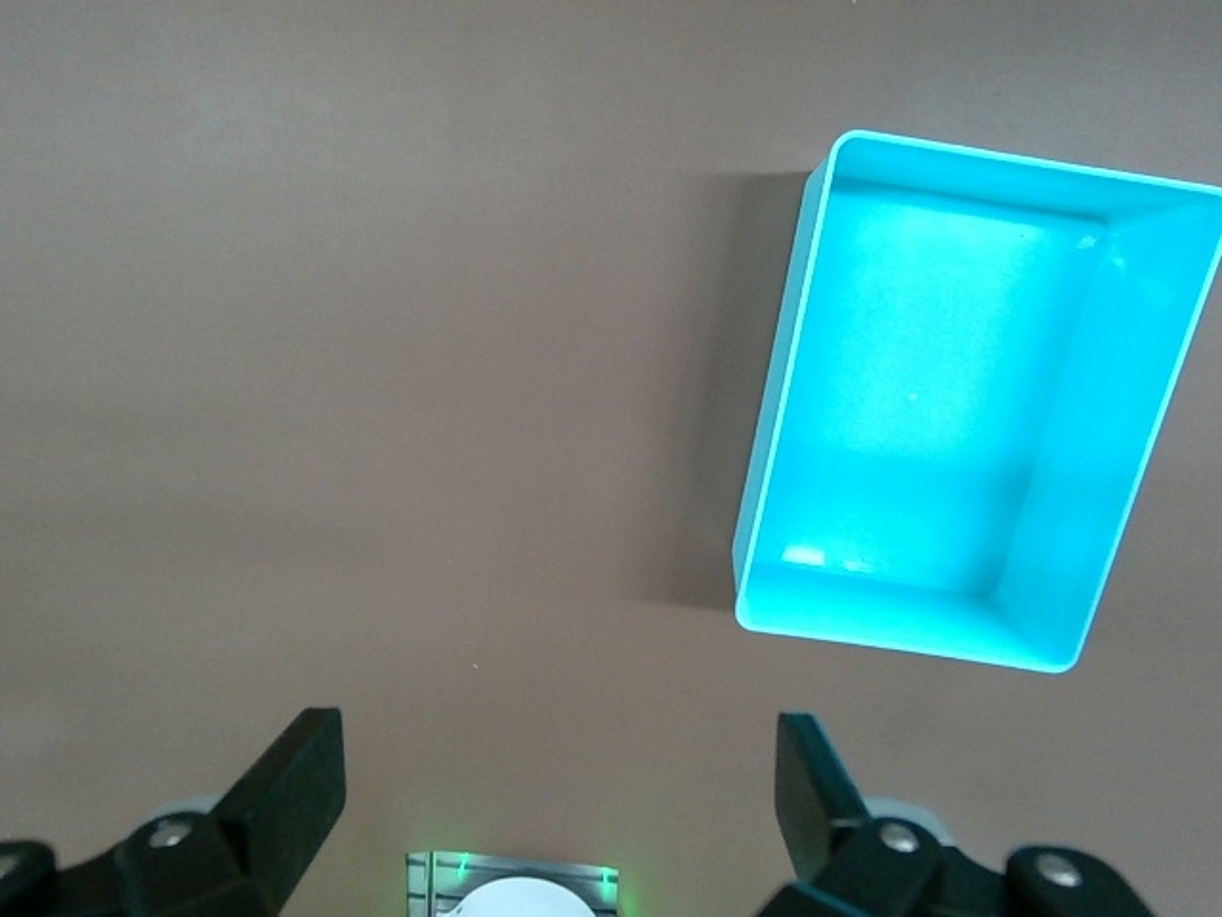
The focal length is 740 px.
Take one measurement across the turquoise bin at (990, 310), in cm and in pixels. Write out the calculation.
True size ≈ 31.5 cm
Edges: (925, 652), (1025, 158)
Apparent size = √((1025 − 925)² + (652 − 158)²) = 504 px
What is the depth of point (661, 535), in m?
0.598
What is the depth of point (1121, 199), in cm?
46.0
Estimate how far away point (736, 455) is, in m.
0.579
